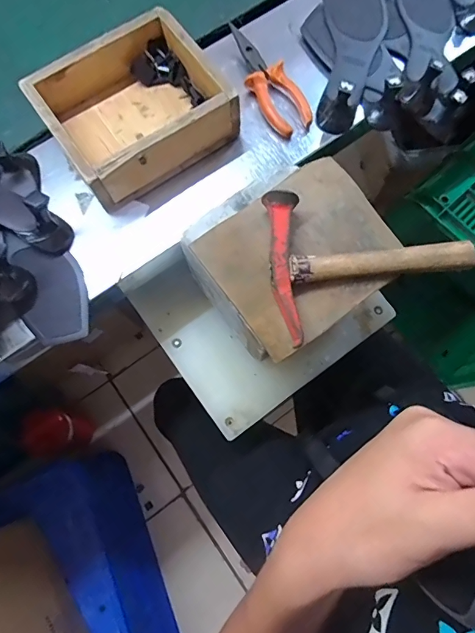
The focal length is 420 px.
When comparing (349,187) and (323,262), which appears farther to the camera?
(349,187)

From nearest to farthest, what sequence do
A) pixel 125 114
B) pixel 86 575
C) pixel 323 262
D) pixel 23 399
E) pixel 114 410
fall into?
pixel 323 262 → pixel 125 114 → pixel 86 575 → pixel 23 399 → pixel 114 410

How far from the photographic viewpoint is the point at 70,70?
475 millimetres

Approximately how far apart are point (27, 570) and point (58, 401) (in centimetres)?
42.2

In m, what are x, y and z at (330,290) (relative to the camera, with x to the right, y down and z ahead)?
(0.093, -0.025, 0.408)

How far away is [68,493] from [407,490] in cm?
85.5

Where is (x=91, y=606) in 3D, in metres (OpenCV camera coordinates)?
(-0.279, 0.556, 0.799)

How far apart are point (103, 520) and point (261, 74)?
35.52 inches

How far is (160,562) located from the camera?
107.9 centimetres

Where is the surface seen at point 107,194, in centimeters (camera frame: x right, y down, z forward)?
(-13.3, -12.6, 43.7)

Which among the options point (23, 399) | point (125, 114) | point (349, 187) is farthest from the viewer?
point (23, 399)

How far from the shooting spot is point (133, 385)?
1231 millimetres

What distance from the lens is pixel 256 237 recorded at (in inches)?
16.65

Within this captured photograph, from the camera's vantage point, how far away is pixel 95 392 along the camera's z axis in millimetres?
1152

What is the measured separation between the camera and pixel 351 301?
16.03 inches

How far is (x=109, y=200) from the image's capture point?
44.5 cm

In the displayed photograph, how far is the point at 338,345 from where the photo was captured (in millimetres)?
549

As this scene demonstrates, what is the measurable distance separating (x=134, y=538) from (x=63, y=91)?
3.201ft

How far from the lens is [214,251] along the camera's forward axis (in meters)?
0.415

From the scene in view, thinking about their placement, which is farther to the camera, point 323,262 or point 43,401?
point 43,401

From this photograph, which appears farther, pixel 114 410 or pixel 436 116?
pixel 114 410

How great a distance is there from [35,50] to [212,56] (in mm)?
376

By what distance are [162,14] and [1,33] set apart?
0.388m
